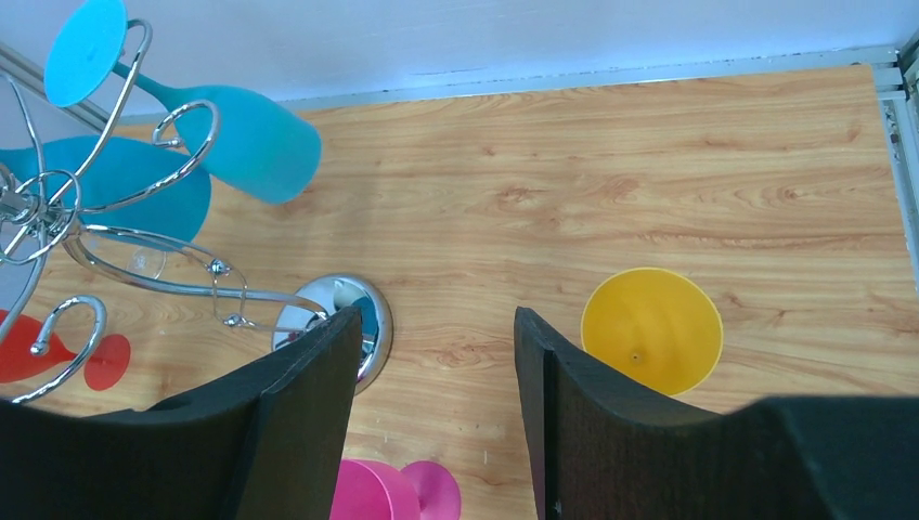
how far is the rack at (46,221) away from the gripper tips
Don't use digits. Twenty-four centimetres.
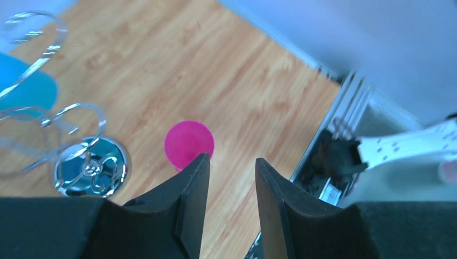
how far is the pink bowl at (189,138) away from the gripper tips
Don't use digits. Twenty-five centimetres.
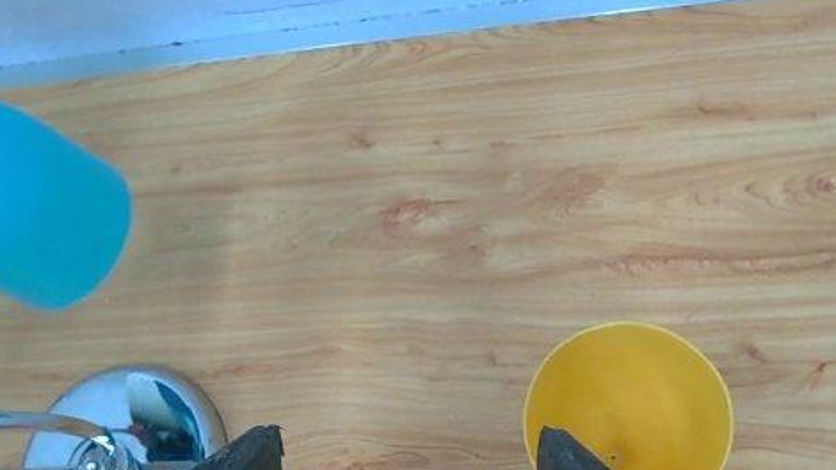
how far is the rack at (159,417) away from the gripper tips
Don't use digits. Forty centimetres.
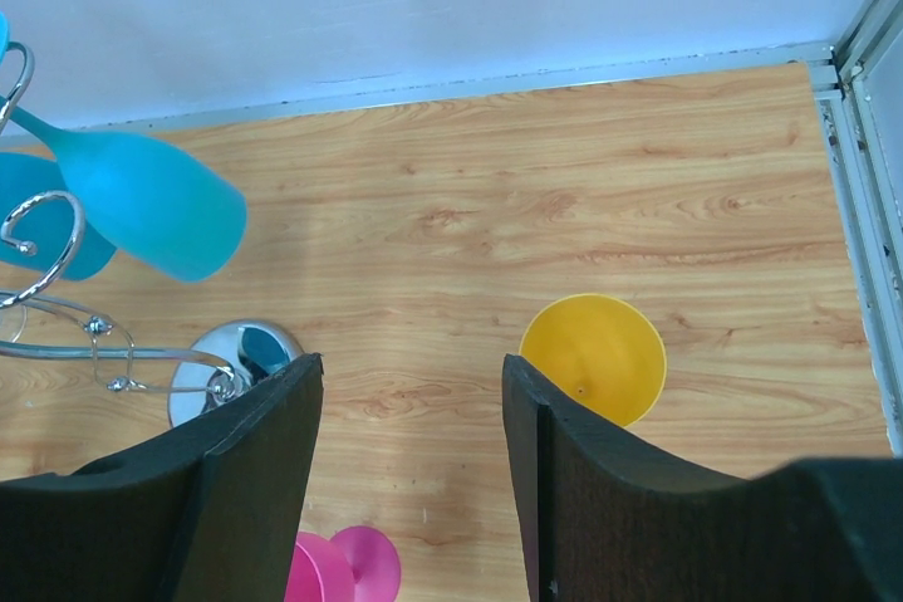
how far is the rack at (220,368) away from the gripper tips
Don't use digits. Thirty-four centimetres.
